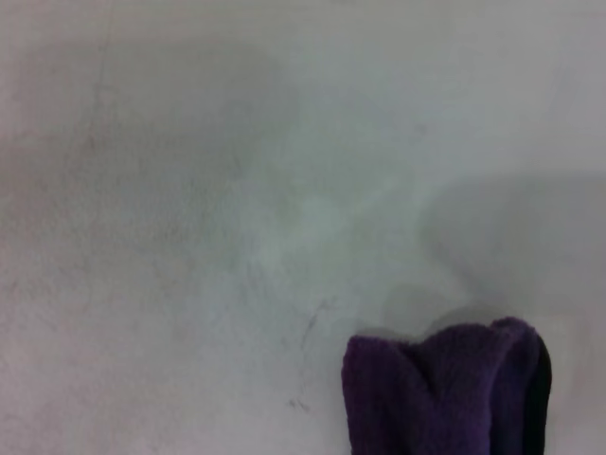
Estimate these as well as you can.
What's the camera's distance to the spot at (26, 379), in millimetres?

224 millimetres

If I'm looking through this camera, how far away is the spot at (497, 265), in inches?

10.0 inches

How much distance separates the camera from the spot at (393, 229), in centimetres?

25.2 centimetres

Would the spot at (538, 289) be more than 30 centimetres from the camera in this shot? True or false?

false

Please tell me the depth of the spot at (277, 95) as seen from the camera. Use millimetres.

251 millimetres

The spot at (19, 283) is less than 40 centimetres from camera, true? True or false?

true

